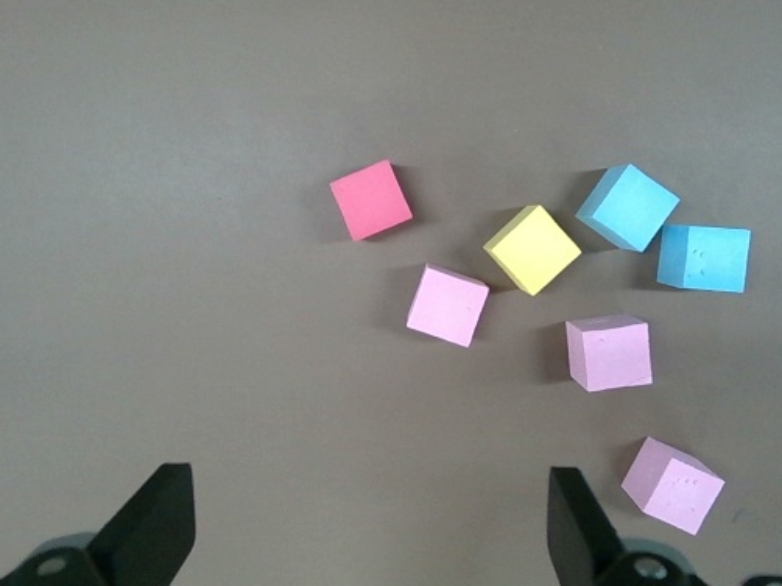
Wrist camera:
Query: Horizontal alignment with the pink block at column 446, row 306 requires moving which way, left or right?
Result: Should be right.
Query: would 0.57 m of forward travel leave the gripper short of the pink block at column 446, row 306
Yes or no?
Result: No.
